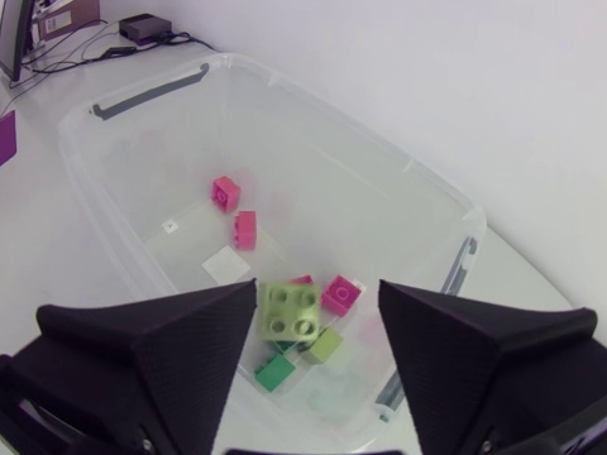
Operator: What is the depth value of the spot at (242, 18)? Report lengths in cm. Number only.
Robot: 54.6
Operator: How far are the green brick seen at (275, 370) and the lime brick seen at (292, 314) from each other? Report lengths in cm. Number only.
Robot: 5.3
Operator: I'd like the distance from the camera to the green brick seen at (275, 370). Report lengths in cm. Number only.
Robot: 22.0
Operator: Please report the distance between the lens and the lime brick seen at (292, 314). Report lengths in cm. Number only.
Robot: 23.0
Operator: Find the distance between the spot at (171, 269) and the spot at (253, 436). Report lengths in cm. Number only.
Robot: 19.2
